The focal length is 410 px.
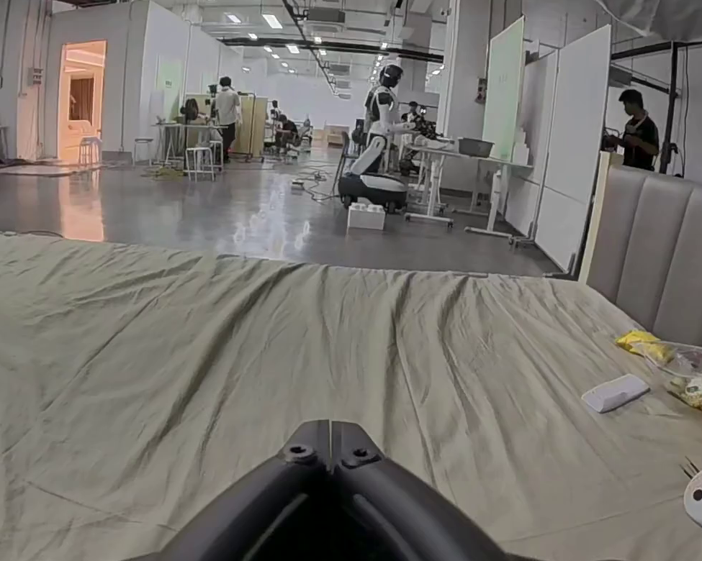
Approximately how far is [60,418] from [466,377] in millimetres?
566

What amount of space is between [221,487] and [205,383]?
183 mm

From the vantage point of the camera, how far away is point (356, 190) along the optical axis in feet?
13.19

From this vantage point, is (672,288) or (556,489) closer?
(556,489)

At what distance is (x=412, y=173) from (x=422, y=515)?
514.8cm

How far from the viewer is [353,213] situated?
3458 millimetres

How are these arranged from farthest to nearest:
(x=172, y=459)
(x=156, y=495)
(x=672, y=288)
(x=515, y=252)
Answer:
1. (x=515, y=252)
2. (x=672, y=288)
3. (x=172, y=459)
4. (x=156, y=495)

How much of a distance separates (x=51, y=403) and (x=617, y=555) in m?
0.66

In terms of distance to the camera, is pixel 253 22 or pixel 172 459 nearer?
pixel 172 459

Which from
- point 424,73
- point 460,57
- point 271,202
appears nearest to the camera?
point 271,202

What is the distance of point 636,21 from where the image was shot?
2.748ft

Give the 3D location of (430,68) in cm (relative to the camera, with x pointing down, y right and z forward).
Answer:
(-365.2, 141.1, 638.9)

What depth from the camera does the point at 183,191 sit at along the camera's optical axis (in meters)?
4.49

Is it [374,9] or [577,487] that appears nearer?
[577,487]

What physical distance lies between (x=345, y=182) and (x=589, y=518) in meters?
3.94

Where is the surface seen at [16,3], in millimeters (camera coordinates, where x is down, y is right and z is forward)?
(-4710, -5790, 4331)

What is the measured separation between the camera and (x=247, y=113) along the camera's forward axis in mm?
6398

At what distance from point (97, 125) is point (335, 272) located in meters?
7.31

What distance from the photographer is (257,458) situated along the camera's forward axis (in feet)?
1.35

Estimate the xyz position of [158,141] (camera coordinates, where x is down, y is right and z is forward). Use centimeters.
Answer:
(-235.0, -328.0, 619.8)

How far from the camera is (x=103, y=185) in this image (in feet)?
14.71

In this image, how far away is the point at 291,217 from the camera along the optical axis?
3759 millimetres

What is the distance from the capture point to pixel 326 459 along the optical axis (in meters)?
0.09
